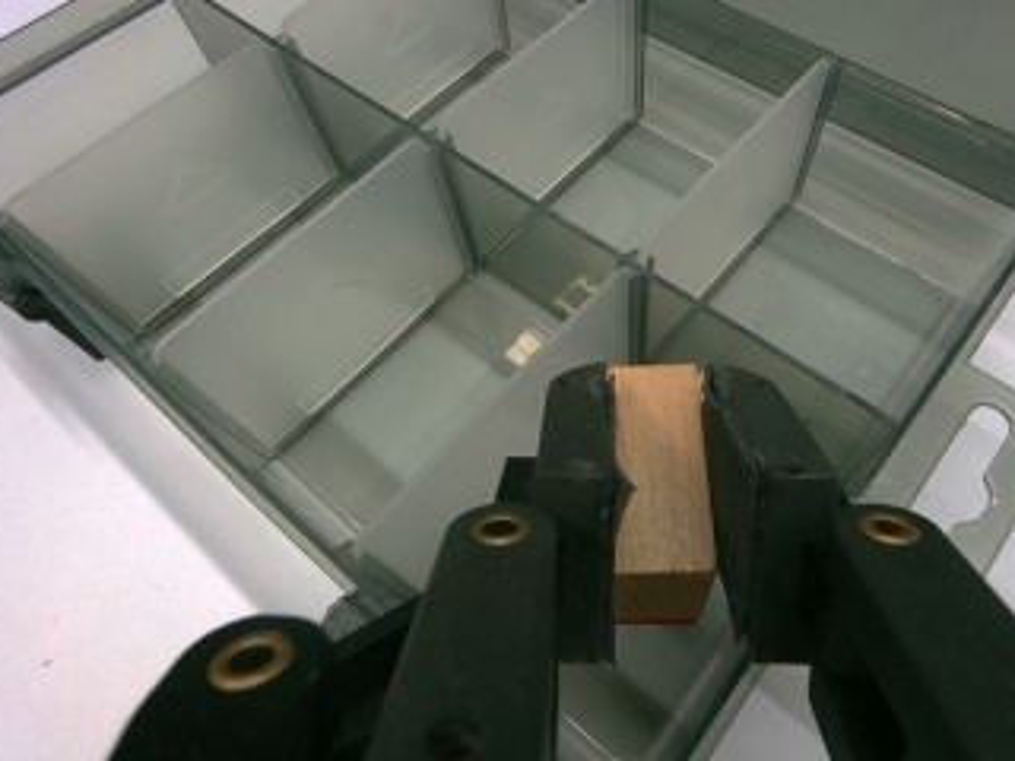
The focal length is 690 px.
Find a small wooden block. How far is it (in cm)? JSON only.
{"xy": [667, 543], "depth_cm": 8.4}
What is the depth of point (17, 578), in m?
0.14
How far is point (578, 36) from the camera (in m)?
0.14
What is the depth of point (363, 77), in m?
0.17
